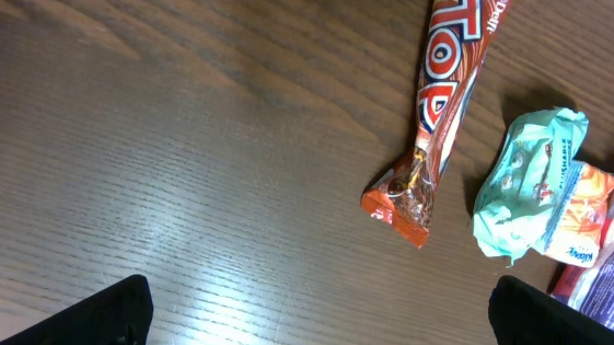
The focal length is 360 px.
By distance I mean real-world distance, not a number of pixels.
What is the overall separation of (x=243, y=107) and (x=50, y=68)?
0.11m

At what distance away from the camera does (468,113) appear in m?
0.26

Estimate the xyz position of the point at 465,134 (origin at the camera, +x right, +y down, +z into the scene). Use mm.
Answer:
(118, -28, 258)

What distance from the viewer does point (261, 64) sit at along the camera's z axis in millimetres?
228

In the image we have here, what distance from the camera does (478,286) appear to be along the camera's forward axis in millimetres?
289

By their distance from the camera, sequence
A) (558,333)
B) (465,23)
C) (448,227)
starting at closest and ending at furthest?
(558,333), (465,23), (448,227)

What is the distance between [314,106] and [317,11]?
0.06 metres

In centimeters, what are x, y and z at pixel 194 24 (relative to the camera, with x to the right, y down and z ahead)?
(-6.9, -9.0, 21.8)

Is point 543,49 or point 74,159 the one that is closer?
point 74,159

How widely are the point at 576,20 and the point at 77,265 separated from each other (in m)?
0.39

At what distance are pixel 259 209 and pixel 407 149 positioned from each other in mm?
114

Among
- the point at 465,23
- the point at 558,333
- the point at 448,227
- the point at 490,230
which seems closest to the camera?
the point at 558,333

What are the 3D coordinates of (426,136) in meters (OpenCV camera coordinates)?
(0.074, -0.022, 0.218)

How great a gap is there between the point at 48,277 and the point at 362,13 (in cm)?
27.0

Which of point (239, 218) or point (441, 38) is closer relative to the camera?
point (441, 38)

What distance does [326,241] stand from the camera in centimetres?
26.1

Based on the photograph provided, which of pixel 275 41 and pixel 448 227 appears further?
pixel 448 227

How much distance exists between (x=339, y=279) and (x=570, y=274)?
0.20 meters

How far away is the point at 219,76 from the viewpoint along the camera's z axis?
22.7 cm

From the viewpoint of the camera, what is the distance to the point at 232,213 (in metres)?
0.25

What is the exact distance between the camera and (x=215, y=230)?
0.25 metres

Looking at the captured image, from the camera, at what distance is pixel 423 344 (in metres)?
0.29

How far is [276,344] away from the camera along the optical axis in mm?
273
